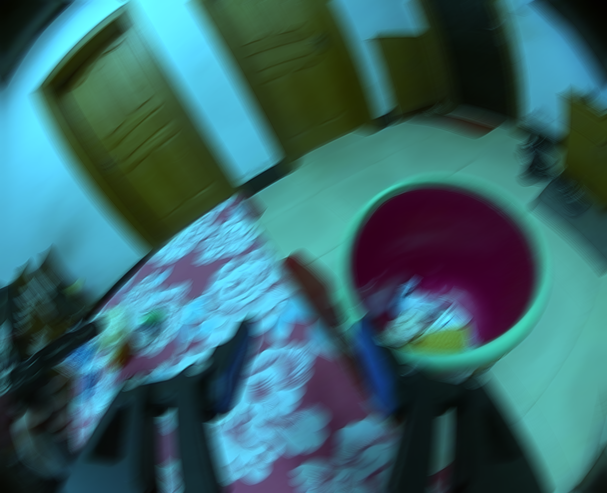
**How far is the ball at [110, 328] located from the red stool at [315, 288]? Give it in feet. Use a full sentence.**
Measured in 3D, the distance from the ball at [110, 328] to the red stool at [315, 288] is 1.1 feet.

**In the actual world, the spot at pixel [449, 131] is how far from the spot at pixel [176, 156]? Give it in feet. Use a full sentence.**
The real-world distance between the spot at pixel [449, 131] and the spot at pixel [176, 156] is approximately 7.3 feet.

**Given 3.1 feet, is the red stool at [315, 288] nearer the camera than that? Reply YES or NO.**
YES.

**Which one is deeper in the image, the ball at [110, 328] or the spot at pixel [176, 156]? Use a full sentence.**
Measured from the camera, the farther of the spot at pixel [176, 156] and the ball at [110, 328] is the spot at pixel [176, 156].

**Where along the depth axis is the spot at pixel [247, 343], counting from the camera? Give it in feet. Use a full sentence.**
The depth of the spot at pixel [247, 343] is 0.3 feet.

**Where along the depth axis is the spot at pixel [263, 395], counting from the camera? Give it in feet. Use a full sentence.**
In camera coordinates, the spot at pixel [263, 395] has a depth of 0.5 feet.

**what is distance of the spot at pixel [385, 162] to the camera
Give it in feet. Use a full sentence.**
The depth of the spot at pixel [385, 162] is 4.5 feet.

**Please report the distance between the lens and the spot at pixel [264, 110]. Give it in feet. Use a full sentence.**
The estimated depth of the spot at pixel [264, 110] from the camera is 4.5 feet.

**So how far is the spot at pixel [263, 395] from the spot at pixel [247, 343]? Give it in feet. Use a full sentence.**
The segment joining the spot at pixel [263, 395] and the spot at pixel [247, 343] has a length of 0.3 feet.

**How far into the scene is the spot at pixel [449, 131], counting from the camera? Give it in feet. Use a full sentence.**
The photo places the spot at pixel [449, 131] at a depth of 4.6 feet.

